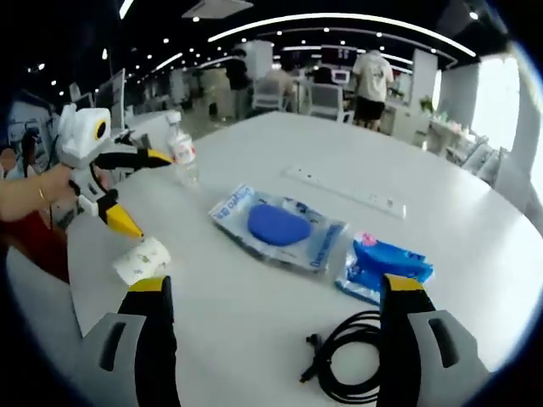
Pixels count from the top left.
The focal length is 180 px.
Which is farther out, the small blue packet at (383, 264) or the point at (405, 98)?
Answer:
That's the point at (405, 98).
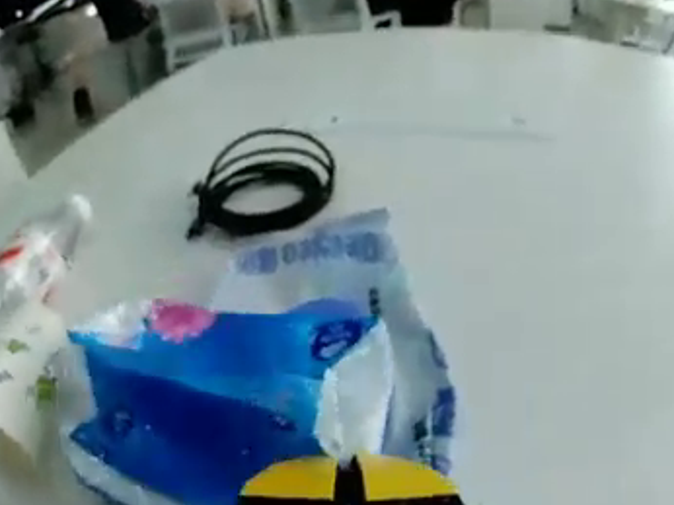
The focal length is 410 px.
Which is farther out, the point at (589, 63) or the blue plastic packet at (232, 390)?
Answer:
That's the point at (589, 63).
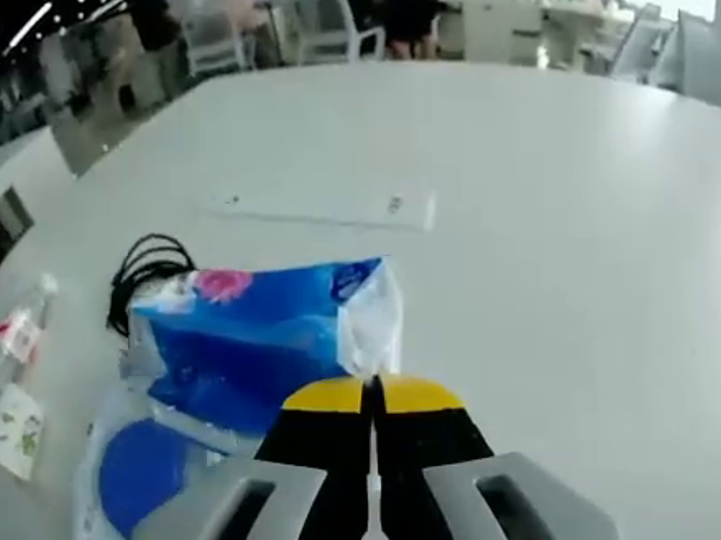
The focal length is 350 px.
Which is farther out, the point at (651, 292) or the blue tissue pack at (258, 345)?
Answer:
That's the point at (651, 292).
